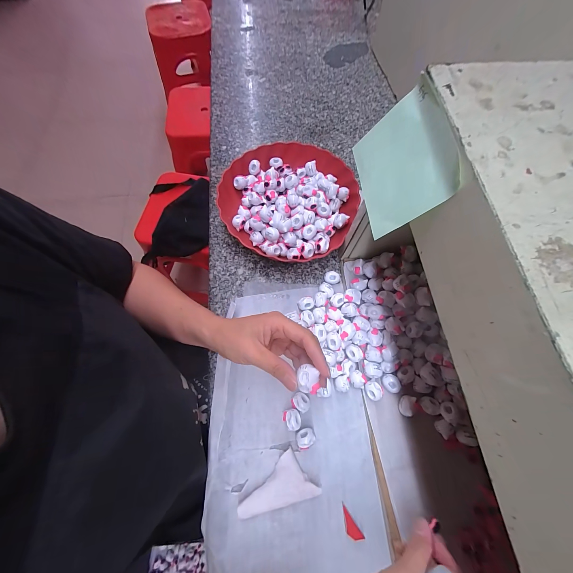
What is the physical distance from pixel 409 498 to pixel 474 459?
103 millimetres

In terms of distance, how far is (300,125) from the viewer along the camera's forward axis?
592 millimetres

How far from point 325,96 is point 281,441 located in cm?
79.6

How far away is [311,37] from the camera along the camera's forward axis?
0.816 metres

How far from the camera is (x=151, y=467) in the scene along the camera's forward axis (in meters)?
0.219

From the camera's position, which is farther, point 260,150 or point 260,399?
point 260,150

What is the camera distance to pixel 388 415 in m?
0.335

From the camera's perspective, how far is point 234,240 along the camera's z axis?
443 millimetres

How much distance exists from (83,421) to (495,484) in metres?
0.274

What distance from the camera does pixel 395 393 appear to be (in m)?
0.342

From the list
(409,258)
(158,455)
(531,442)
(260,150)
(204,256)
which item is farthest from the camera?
(204,256)

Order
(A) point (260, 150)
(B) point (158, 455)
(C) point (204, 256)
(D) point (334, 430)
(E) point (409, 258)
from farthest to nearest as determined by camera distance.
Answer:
(C) point (204, 256) → (A) point (260, 150) → (E) point (409, 258) → (D) point (334, 430) → (B) point (158, 455)

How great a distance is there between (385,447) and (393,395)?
0.066 meters

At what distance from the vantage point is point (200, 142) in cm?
98.1

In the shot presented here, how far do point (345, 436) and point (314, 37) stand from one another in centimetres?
114.5

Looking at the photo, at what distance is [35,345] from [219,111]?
0.626 metres

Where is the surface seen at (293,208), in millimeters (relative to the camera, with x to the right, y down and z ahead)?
(12, -136, 425)

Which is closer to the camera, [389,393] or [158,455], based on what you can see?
[158,455]

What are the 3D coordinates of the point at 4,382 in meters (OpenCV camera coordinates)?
(-0.178, 0.061, 0.154)

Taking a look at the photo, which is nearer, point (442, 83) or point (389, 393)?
point (442, 83)

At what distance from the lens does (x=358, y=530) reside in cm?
29.7

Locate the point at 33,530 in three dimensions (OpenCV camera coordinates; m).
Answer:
(-0.154, 0.148, 0.149)

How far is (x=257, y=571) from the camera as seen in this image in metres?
0.284
